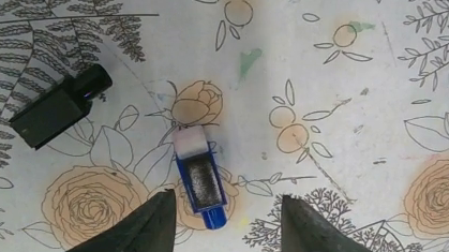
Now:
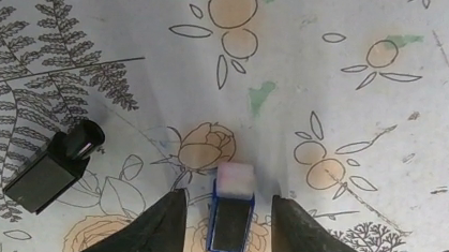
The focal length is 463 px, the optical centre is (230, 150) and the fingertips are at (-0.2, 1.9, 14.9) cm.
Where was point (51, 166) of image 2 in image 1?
[63, 100]
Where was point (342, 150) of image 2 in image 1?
[308, 117]
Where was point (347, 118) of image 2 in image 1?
[314, 88]
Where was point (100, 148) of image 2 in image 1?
[102, 96]
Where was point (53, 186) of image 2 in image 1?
[54, 124]
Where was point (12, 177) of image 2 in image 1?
[10, 117]
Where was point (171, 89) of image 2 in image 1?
[176, 46]
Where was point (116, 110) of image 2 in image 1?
[124, 61]
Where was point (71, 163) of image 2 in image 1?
[79, 101]
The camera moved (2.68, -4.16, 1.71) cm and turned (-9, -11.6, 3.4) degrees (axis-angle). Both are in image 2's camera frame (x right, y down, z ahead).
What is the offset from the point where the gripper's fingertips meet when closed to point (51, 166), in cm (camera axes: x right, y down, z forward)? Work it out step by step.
In image 1: (63, 100)
Lens distortion: small
Without the rotation = (63, 100) rotated by (9, 11.6, -3.4) degrees = (155, 36)
Shift in y = 36 − 166 = -130 px
Pixels from centre = 36 − 150 = -114 px
Depth = (focal length × move down − pixels from centre × move ahead) ÷ shift = (463 × (-4.16) − (-114) × 1.71) ÷ (-130) = (-1926.08 − (-194.94)) ÷ (-130) = -1731.14 ÷ (-130) = 13.3 cm
Right of the camera = (x − centre x) × depth ÷ focal length = (51 − 230) × 13.3 ÷ 463 = -5.1 cm
Down from the camera = (y − centre y) × depth ÷ focal length = (166 − 150) × 13.3 ÷ 463 = 0.5 cm
Offset = (right, down, depth) − fingertips = (-5.1, 0.5, 13.3) − (-0.2, 1.9, 14.9) = (-4.9, -1.4, -1.6) cm
Between the fingers? no
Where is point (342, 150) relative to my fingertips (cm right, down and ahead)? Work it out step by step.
In image 1: (308, 117)
Lens distortion: small
Without the rotation = (308, 117) rotated by (9, 11.6, -3.4) degrees = (408, 30)
Shift in y = 30 − 150 = -120 px
Pixels from centre = 30 − 150 = -120 px
Depth = (focal length × move down − pixels from centre × move ahead) ÷ shift = (463 × (-4.16) − (-120) × 1.71) ÷ (-120) = (-1926.08 − (-205.2)) ÷ (-120) = -1720.88 ÷ (-120) = 14.3 cm
Right of the camera = (x − centre x) × depth ÷ focal length = (342 − 230) × 14.3 ÷ 463 = 3.5 cm
Down from the camera = (y − centre y) × depth ÷ focal length = (150 − 150) × 14.3 ÷ 463 = 0.0 cm
Offset = (right, down, depth) − fingertips = (3.5, 0.0, 14.3) − (-0.2, 1.9, 14.9) = (3.7, -1.9, -0.6) cm
Between the fingers? maybe
